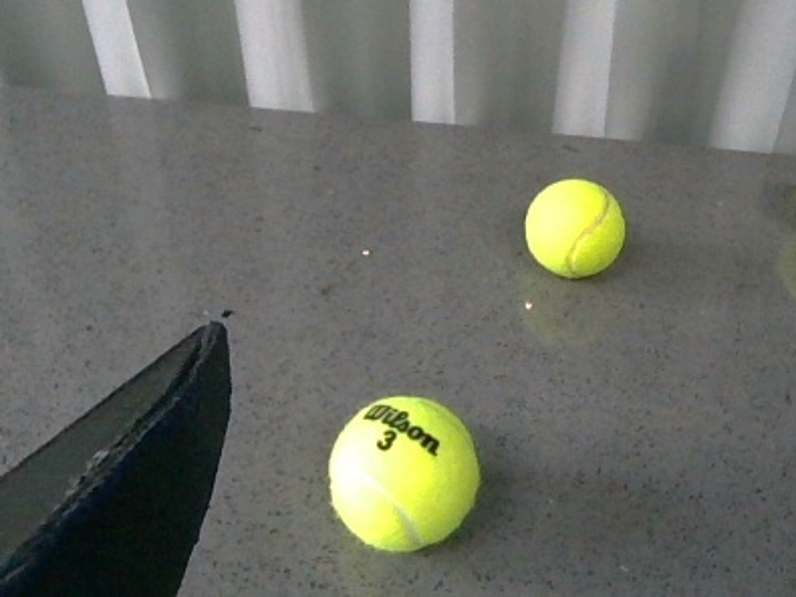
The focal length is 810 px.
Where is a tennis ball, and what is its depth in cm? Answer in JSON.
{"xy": [402, 468], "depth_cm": 34.8}
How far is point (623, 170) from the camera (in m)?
0.688
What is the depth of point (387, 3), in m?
0.703
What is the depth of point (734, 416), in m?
0.452
